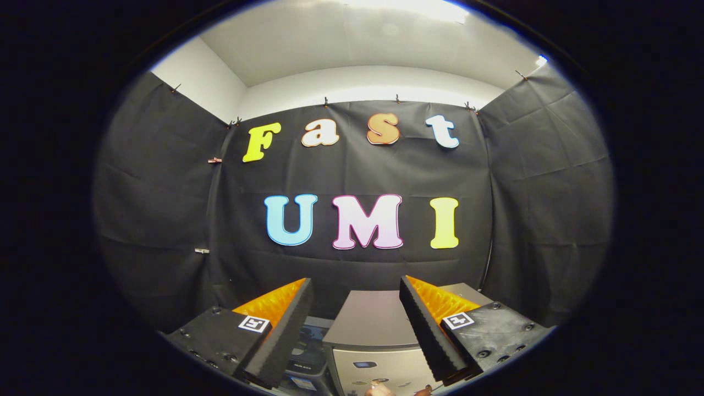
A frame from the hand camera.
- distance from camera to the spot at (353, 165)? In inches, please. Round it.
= 39
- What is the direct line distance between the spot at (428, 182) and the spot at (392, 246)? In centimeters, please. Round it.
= 44
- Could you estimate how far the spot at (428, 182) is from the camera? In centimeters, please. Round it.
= 92
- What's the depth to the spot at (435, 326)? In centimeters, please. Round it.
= 7
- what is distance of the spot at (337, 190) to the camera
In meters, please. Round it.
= 0.95
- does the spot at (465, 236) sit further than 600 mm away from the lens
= yes
